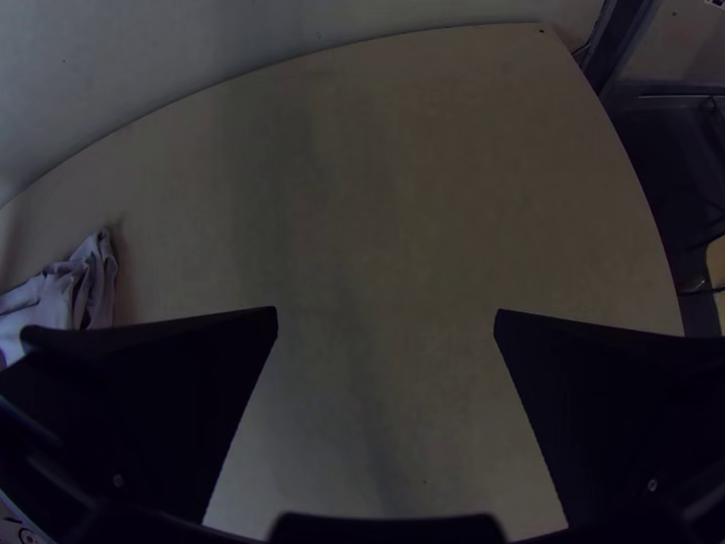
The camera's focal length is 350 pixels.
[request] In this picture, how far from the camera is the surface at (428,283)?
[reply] 11.3 inches.
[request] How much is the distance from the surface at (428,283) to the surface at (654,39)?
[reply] 22.7 inches.
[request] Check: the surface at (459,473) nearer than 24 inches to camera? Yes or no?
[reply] Yes.
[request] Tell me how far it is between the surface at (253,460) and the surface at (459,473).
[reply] 7.2 inches.
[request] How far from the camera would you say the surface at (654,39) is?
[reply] 12.5 inches.
